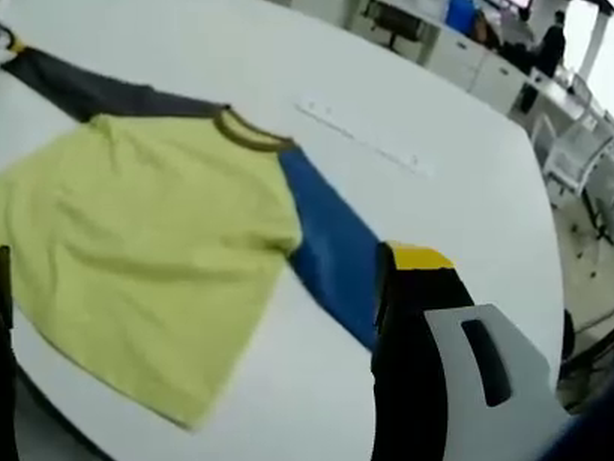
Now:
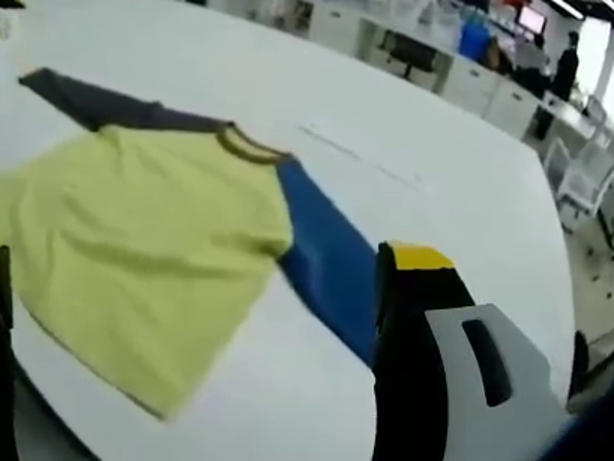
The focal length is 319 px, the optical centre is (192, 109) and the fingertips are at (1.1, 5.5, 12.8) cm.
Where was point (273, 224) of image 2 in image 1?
[279, 217]
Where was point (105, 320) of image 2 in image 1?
[116, 332]
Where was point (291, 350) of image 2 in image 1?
[307, 351]
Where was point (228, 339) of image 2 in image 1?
[244, 345]
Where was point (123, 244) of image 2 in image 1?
[126, 247]
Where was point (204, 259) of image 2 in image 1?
[212, 260]
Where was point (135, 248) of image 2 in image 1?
[139, 252]
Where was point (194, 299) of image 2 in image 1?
[205, 304]
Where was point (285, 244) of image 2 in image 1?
[295, 240]
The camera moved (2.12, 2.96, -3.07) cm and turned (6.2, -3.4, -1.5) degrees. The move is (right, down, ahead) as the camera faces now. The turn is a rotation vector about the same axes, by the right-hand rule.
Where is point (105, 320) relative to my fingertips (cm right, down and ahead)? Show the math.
Match in image 1: (116, 332)
Lens distortion: too large to triangulate
Estimated depth ~ 24.3 cm
Right of the camera ~ -8.1 cm
Down from the camera ~ 19.7 cm
Offset = (right, down, depth) - fingertips = (-8.1, 19.7, 24.3) - (1.1, 5.5, 12.8) = (-9.2, 14.2, 11.5) cm
Between the fingers? no
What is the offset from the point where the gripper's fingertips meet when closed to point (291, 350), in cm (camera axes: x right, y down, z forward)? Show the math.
Match in image 1: (307, 351)
Lens distortion: too large to triangulate
Estimated depth ~ 22.8 cm
Right of the camera ~ 9.4 cm
Down from the camera ~ 22.9 cm
Offset = (right, down, depth) - fingertips = (9.4, 22.9, 22.8) - (1.1, 5.5, 12.8) = (8.3, 17.4, 10.0) cm
Between the fingers? no
